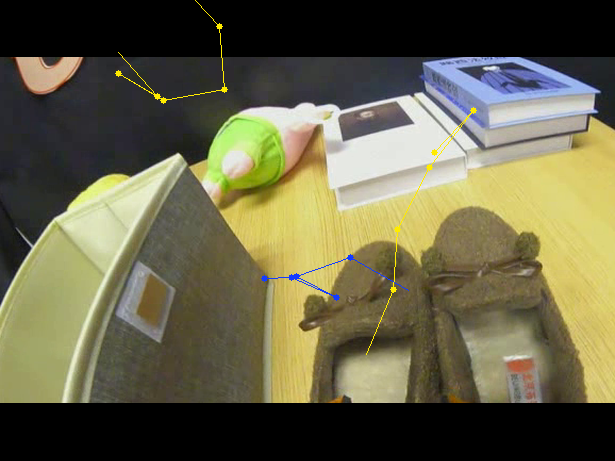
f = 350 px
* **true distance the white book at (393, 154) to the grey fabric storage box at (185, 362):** 0.34 m
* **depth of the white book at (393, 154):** 0.40 m
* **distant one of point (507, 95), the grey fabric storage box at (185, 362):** point (507, 95)
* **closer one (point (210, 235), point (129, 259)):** point (129, 259)
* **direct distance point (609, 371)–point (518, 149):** 0.32 m
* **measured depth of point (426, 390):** 0.14 m
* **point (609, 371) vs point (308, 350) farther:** point (308, 350)
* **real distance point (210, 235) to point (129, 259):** 0.10 m
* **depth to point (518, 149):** 0.36 m
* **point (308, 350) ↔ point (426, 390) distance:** 0.15 m
